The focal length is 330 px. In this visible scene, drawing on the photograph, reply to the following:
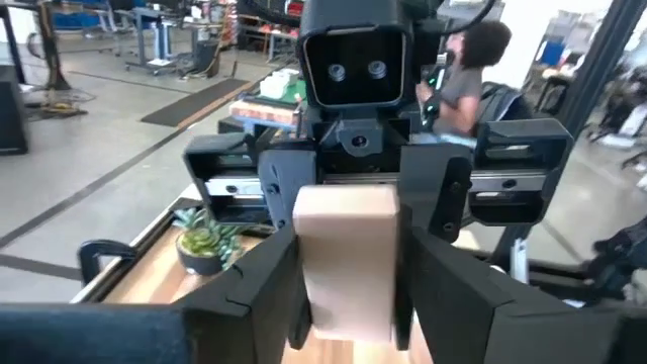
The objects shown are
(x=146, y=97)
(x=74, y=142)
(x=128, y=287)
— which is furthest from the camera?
(x=146, y=97)

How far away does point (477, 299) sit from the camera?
6.5cm

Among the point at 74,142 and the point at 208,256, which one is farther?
the point at 74,142

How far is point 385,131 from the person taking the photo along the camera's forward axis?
160 millimetres

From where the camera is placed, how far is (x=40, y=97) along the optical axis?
367.3 centimetres

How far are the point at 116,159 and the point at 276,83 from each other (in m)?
1.65

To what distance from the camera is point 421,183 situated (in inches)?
5.40

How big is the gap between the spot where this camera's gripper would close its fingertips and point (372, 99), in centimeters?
7.1

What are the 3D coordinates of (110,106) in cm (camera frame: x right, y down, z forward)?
(-257.8, -93.9, 389.1)

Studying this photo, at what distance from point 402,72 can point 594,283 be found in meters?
0.87

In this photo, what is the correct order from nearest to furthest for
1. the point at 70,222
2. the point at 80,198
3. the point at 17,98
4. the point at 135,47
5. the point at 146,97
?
1. the point at 70,222
2. the point at 80,198
3. the point at 17,98
4. the point at 146,97
5. the point at 135,47

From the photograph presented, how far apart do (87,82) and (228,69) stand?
6.729ft

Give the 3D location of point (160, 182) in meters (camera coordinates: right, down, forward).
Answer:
(-1.293, -0.020, 2.548)

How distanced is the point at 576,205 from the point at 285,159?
12.936 ft

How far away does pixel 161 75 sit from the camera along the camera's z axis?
528.1 cm

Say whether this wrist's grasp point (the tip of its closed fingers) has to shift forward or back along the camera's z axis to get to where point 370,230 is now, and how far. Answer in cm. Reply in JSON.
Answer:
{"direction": "back", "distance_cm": 1.9}

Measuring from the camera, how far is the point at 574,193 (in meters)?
3.45

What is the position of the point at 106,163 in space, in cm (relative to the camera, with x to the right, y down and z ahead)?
(-180.6, -17.9, 267.6)

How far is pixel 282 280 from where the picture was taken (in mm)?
81

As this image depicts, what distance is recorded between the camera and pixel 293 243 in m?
0.09

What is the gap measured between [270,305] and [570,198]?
4.13m

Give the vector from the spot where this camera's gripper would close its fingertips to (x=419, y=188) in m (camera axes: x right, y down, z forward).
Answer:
(0.029, -0.018, 0.028)

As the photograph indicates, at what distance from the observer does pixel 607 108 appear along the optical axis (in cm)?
434.8

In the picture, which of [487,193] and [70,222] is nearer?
[487,193]

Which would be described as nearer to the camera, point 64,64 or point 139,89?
point 139,89

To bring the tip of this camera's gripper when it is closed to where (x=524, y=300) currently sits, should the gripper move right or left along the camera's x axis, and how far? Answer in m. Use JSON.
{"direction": "right", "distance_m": 0.027}

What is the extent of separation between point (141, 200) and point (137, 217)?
0.22 metres
